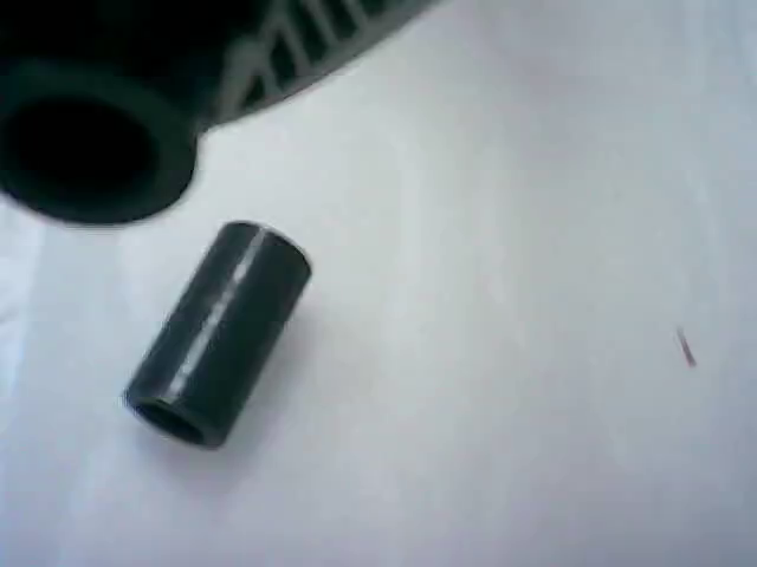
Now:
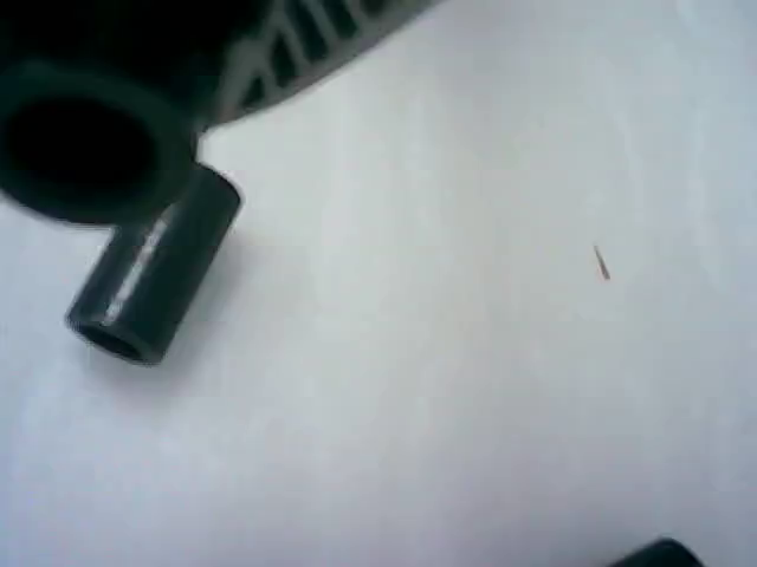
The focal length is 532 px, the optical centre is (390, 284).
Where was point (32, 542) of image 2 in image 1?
out of view
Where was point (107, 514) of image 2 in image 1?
out of view
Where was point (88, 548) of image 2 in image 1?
out of view
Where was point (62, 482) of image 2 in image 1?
out of view
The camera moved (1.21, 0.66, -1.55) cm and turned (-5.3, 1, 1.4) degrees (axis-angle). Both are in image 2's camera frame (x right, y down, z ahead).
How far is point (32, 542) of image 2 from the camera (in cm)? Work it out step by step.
Same point in image 1: out of view, so can't triangulate
Depth by eye ≈ 9.3 cm
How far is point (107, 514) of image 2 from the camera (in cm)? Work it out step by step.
Same point in image 1: out of view, so can't triangulate
Depth by eye ≈ 9.6 cm
